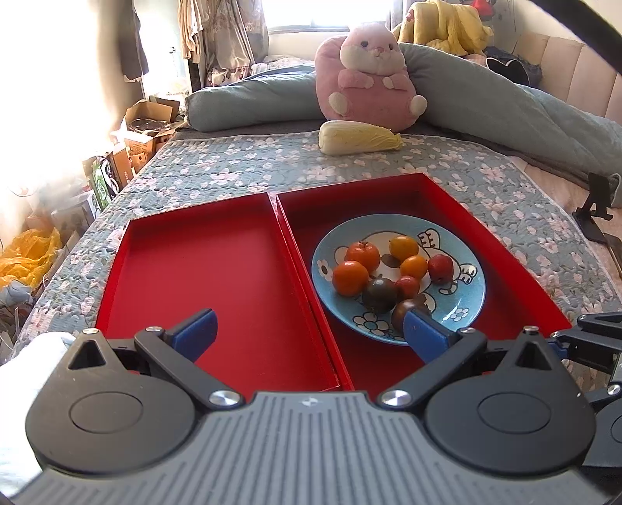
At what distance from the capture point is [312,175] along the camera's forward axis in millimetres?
569

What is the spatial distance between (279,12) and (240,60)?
593mm

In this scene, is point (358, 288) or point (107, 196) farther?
point (107, 196)

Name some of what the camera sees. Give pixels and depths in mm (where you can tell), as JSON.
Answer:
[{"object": "blue cartoon plate", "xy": [463, 268], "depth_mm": 326}, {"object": "napa cabbage", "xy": [358, 137], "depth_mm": 624}, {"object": "floral quilt", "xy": [233, 171], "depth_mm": 601}, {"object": "black phone stand", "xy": [595, 206]}, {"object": "pink plush rabbit", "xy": [366, 78], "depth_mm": 693}]

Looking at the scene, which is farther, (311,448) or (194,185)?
(194,185)

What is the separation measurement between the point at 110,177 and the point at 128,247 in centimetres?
136.9

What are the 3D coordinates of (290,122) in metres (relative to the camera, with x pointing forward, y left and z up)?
(0.870, 0.070, 0.390)

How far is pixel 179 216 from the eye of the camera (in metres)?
0.426

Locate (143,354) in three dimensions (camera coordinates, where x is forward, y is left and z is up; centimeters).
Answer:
(7.8, 5.5, -3.6)

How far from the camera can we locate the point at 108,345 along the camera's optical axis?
0.074 meters

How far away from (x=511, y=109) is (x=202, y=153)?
90.8 centimetres

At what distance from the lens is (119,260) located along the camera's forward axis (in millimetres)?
345

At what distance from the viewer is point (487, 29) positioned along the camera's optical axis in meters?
1.176

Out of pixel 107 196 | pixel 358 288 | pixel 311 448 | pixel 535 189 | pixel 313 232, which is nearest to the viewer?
pixel 311 448

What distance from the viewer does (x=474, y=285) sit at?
0.974 feet

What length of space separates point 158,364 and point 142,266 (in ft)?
1.152

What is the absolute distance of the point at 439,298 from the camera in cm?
31.0

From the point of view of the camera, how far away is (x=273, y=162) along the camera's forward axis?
63.1cm
